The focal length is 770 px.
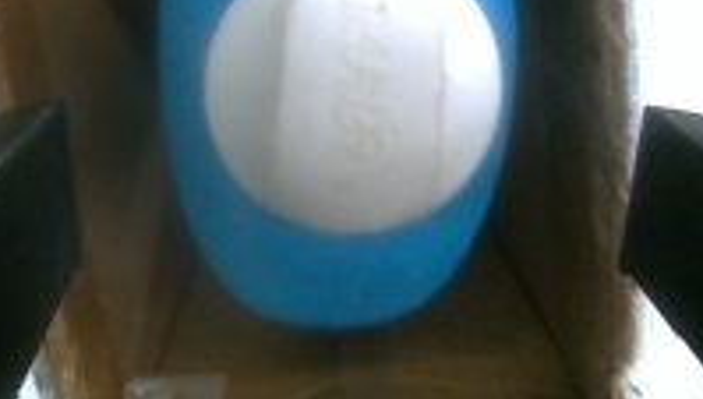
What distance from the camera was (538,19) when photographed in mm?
135

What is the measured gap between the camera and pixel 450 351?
0.162m

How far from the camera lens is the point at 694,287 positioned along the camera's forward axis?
9.1 cm

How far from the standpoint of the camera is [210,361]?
168 mm

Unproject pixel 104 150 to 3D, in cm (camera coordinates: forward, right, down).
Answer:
(16.0, -5.3, -1.1)

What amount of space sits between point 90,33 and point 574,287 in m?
0.110

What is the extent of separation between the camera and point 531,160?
151mm

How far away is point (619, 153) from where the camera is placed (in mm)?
102

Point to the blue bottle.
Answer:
(333, 79)

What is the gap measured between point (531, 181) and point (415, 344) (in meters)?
0.042

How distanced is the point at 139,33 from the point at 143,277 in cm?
7.3

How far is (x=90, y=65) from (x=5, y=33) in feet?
0.132

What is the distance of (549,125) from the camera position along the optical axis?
13.9 cm

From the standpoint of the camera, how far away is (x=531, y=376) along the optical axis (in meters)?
0.152

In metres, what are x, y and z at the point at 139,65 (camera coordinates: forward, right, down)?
(0.200, -0.057, -0.036)
